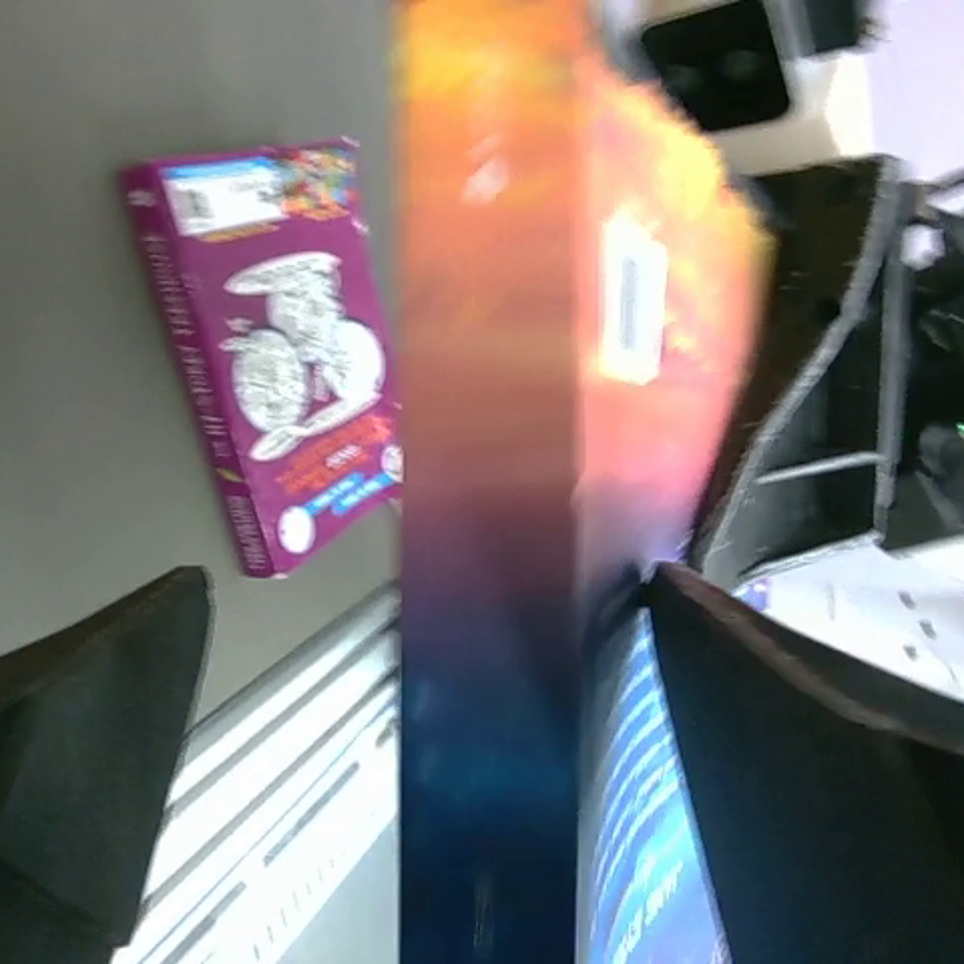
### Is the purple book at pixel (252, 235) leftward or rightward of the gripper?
Left

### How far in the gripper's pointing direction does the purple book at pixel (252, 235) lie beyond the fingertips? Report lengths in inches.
10 inches

